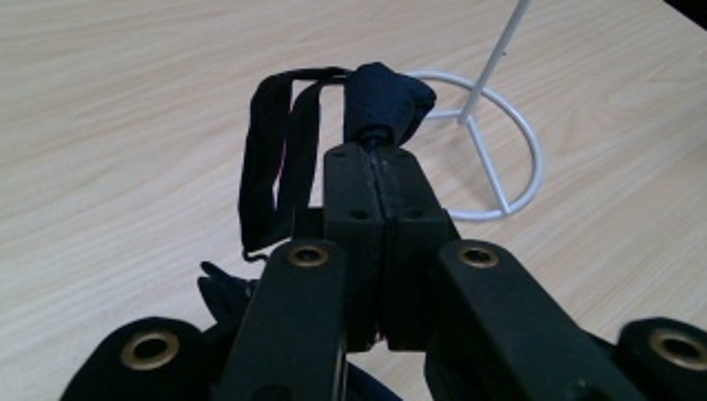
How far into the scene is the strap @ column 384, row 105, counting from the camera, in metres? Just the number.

0.137

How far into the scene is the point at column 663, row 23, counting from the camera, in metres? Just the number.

0.517

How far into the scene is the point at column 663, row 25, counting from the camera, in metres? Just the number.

0.515

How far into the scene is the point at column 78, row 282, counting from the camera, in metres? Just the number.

0.248

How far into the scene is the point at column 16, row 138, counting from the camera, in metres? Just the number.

0.287

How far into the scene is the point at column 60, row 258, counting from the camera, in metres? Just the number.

0.253

